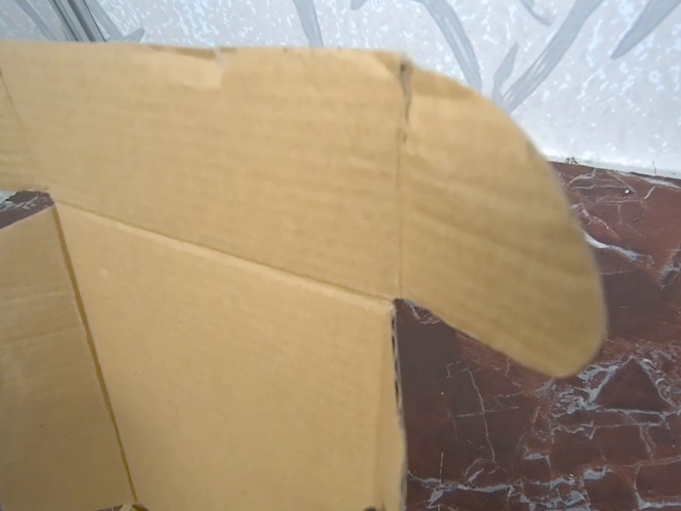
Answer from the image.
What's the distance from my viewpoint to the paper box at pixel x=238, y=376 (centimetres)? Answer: Its depth is about 12.8 cm.
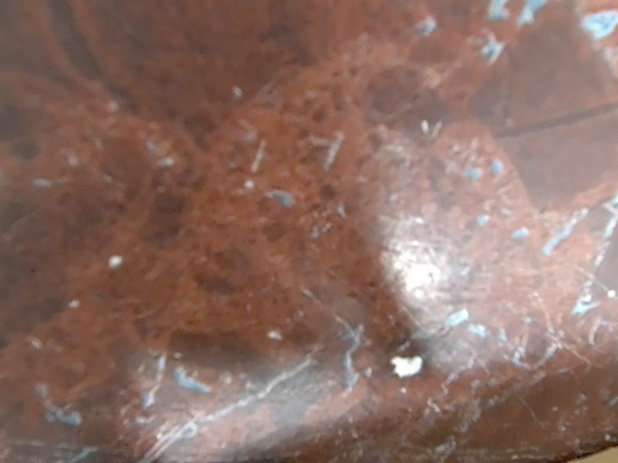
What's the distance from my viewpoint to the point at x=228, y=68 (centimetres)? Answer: Its depth is about 6.2 cm.
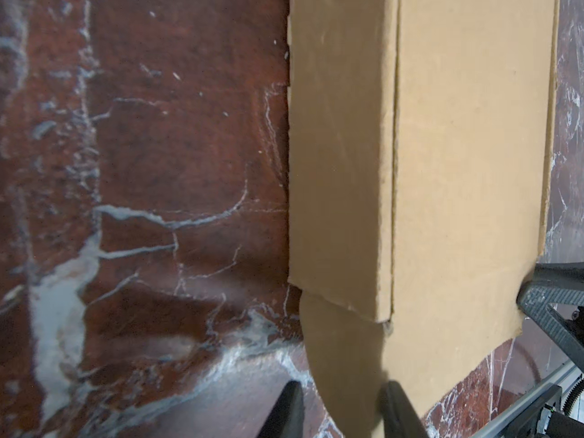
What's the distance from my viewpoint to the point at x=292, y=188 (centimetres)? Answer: Its depth is about 12.1 cm.
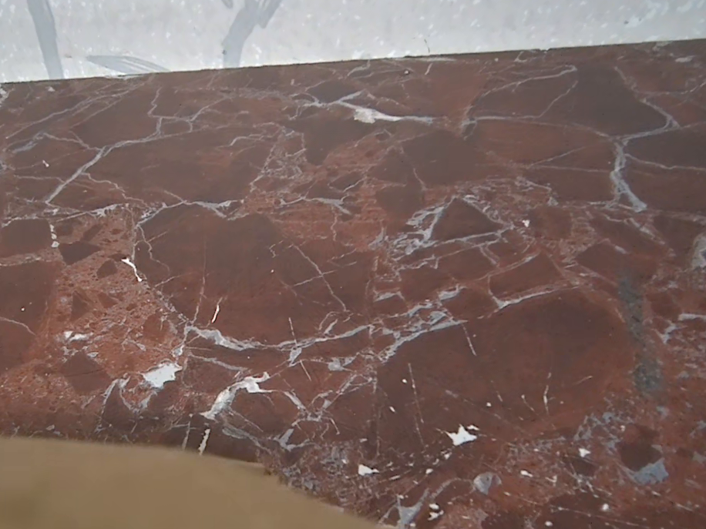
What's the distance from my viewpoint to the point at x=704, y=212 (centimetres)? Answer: Its depth is about 40.4 cm.
